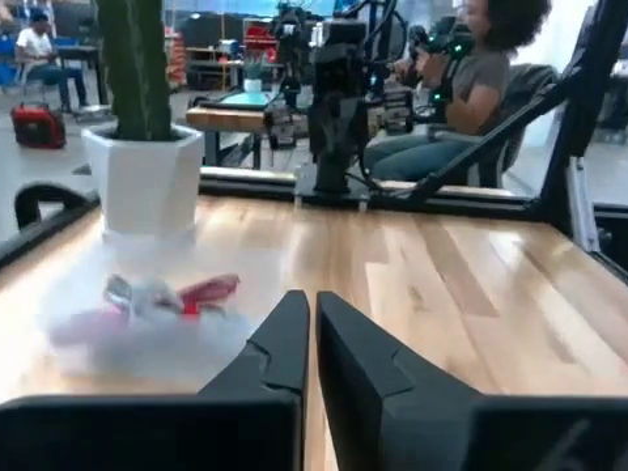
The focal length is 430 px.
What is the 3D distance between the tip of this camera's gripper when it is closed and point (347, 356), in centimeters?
3.5

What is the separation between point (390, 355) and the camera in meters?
0.07

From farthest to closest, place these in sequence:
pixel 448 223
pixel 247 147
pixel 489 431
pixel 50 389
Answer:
pixel 247 147 → pixel 448 223 → pixel 50 389 → pixel 489 431

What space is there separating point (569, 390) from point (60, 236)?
1.959ft

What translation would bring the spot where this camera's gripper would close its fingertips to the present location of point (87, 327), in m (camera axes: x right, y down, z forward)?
(-0.214, 0.066, 0.269)

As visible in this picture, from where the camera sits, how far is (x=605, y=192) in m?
3.45

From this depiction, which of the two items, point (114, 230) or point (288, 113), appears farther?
point (288, 113)

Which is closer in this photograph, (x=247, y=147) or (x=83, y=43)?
(x=247, y=147)

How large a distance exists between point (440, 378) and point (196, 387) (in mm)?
297

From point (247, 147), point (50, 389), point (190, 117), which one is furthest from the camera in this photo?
point (247, 147)

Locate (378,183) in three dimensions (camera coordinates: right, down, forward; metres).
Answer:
(0.112, -0.090, 0.752)

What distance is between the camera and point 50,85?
4.60 metres

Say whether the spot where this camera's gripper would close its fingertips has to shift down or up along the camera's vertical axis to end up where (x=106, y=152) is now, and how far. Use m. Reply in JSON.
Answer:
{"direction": "up", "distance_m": 0.114}

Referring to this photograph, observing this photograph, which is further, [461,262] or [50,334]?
[461,262]

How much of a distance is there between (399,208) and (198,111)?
4.048 feet

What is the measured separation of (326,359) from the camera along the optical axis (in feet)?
0.30

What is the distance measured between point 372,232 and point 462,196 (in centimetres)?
21.8

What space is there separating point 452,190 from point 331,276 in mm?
373

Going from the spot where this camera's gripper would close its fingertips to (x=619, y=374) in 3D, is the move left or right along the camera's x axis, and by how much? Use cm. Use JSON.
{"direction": "right", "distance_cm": 26.3}

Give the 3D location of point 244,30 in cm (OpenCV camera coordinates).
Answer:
(-73.8, -214.4, 438.9)

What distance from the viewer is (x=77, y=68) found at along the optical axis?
4.64 meters

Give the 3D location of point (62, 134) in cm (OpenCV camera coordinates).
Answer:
(-254.4, -102.5, 408.2)

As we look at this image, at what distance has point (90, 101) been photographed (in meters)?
4.78

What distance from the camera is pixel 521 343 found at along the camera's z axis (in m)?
0.41

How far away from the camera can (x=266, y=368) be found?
0.07m

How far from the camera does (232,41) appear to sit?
442.2 cm

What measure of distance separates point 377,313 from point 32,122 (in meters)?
4.65
